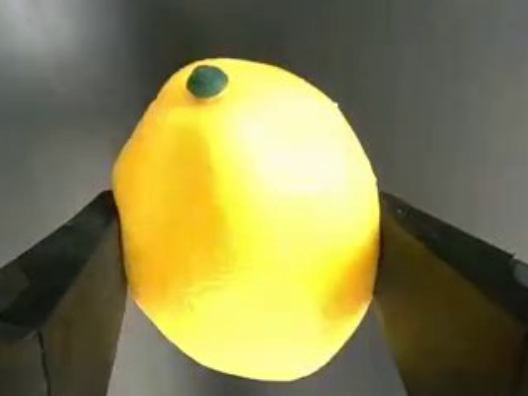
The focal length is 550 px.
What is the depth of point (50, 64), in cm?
18.6
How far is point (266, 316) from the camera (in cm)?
9.6
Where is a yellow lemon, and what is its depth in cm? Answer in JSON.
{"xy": [246, 187], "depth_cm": 9.0}
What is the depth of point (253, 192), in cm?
9.0
